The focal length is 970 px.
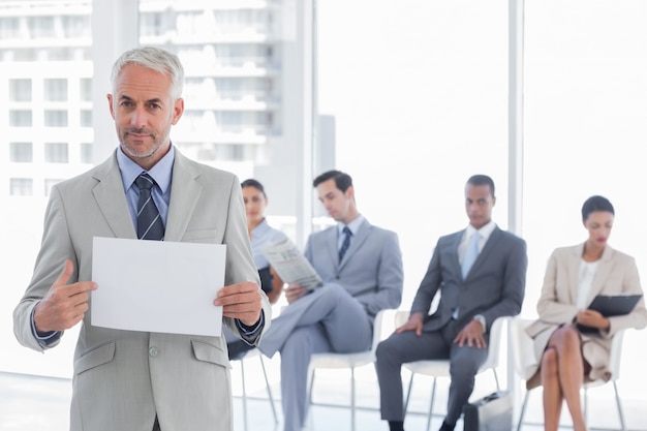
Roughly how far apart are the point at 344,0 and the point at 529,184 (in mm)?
1917

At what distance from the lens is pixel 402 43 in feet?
22.7

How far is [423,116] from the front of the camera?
688 centimetres

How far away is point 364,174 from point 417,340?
178 centimetres

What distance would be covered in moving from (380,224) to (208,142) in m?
1.52

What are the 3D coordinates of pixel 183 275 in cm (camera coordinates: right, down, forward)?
(-28, 12, 194)

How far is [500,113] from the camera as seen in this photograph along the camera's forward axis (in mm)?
6609

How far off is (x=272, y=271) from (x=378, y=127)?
1514 mm

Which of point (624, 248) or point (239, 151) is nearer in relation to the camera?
point (624, 248)

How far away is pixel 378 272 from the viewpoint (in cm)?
587

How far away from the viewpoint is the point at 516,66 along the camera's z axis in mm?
6484

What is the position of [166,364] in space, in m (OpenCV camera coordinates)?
(-0.32, 0.30, 1.99)

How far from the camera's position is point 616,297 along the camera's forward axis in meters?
5.33

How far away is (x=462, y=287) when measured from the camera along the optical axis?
5629mm

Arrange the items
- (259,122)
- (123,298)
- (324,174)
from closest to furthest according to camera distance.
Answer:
(123,298)
(324,174)
(259,122)

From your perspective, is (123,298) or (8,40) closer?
(123,298)

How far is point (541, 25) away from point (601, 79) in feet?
1.77

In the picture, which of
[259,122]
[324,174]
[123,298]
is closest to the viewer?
[123,298]

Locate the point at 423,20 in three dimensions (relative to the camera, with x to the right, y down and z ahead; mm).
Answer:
(702, -1374, 6859)

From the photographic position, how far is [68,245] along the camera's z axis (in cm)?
202

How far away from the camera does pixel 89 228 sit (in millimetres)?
2012

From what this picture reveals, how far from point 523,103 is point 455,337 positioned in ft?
6.06

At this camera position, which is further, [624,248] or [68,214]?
[624,248]
